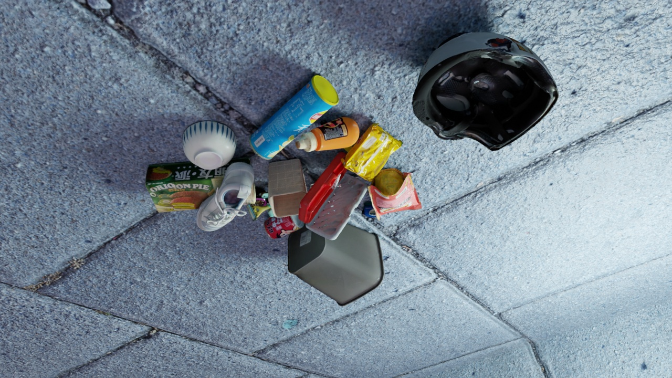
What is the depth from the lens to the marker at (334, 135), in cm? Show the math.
Edge pixels: (319, 130), (356, 130)
True size across the line of sight ≈ 8.4 cm
Size in pixels = 356 − 319 = 37 px
Focal length ≈ 480 px
Depth = focal length × true size ÷ size in pixels = 480 × 8.4 ÷ 37 = 109.0 cm
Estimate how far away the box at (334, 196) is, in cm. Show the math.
Edge pixels: (344, 153), (300, 219)
True size across the line of sight ≈ 18.5 cm
Size in pixels = √((344 − 300)² + (219 − 153)²) = 79 px
Depth = focal length × true size ÷ size in pixels = 480 × 18.5 ÷ 79 = 112.4 cm
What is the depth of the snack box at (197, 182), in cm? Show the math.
Edge pixels: (146, 170), (249, 162)
True size across the line of sight ≈ 24.5 cm
Size in pixels = √((249 − 146)² + (170 − 162)²) = 103 px
Depth = focal length × true size ÷ size in pixels = 480 × 24.5 ÷ 103 = 114.2 cm
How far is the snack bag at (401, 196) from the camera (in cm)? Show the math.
Edge pixels: (371, 204), (415, 189)
True size across the line of sight ≈ 12.0 cm
Size in pixels = √((415 − 371)² + (204 − 189)²) = 46 px
Depth = focal length × true size ÷ size in pixels = 480 × 12.0 ÷ 46 = 125.2 cm
